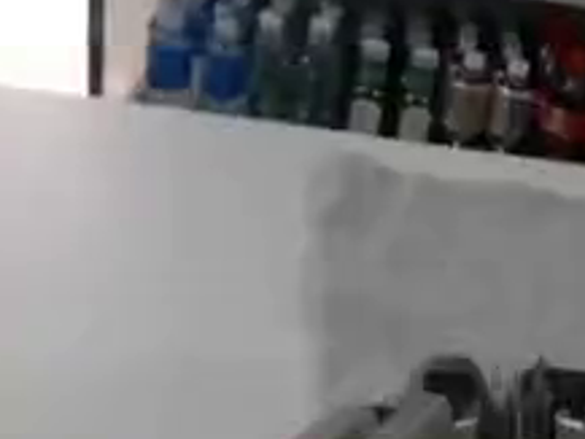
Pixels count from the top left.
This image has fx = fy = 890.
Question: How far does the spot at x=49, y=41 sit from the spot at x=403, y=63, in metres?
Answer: 0.99

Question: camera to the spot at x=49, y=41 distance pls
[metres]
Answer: 2.01

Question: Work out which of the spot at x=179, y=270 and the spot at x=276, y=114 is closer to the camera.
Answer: spot at x=179, y=270

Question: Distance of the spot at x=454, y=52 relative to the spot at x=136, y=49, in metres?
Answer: 0.47

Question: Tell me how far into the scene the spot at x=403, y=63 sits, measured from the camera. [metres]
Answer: 1.30

